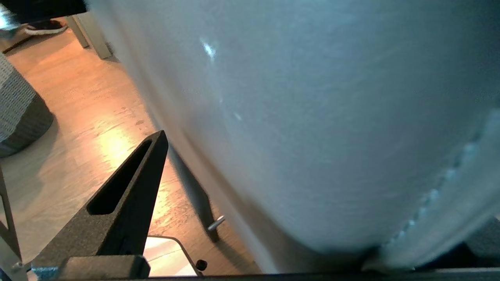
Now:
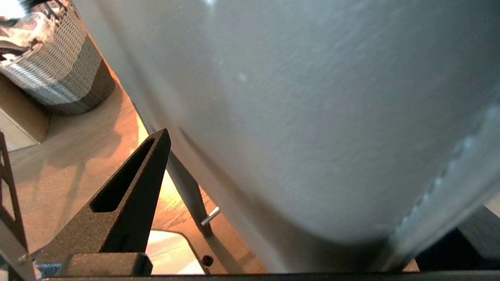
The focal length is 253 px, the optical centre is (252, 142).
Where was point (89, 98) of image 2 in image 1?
[13, 141]
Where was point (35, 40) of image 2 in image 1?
out of view
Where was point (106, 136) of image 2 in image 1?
[27, 184]
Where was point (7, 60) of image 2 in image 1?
out of view
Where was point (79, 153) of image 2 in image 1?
out of view
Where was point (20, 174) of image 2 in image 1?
out of view
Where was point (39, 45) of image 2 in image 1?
out of view
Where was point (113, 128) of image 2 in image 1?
[38, 173]
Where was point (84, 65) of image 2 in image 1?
[5, 105]
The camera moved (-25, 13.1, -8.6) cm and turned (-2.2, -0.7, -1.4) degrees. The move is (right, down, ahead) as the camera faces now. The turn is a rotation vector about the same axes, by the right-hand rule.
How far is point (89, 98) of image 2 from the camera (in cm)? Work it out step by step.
Same point in image 1: (13, 141)
Lens distortion: too large to triangulate
Estimated depth: about 116.4 cm
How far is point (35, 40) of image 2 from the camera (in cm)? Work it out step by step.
Same point in image 1: out of view, so can't triangulate
Estimated depth: about 92.1 cm
